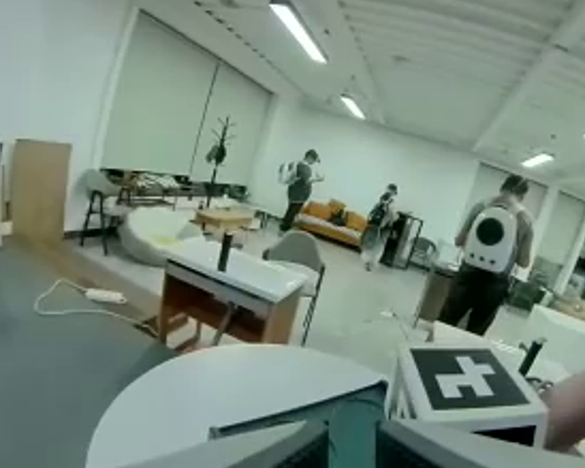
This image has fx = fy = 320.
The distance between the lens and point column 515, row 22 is 1.89 m.
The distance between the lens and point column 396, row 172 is 4.81 m.
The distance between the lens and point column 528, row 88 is 2.50 m.
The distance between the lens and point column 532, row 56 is 2.19 m.
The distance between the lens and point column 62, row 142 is 2.92 m.
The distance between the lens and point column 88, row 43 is 2.79 m.
